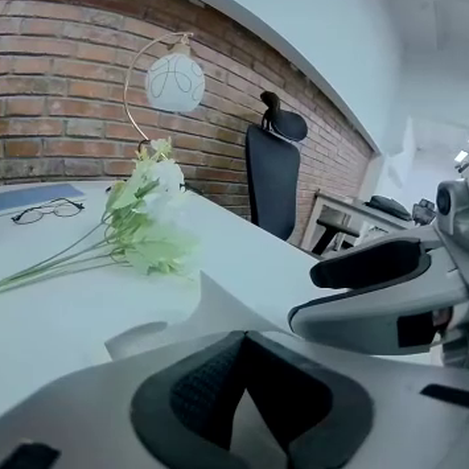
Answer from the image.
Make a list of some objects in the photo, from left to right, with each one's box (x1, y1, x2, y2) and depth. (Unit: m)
1. white globe lamp: [123, 33, 205, 141]; 0.319 m
2. white artificial flower: [136, 192, 185, 223]; 0.185 m
3. white artificial flower: [147, 159, 184, 194]; 0.224 m
4. white artificial flower: [149, 139, 172, 157]; 0.242 m
5. black office chair: [246, 91, 359, 255]; 0.774 m

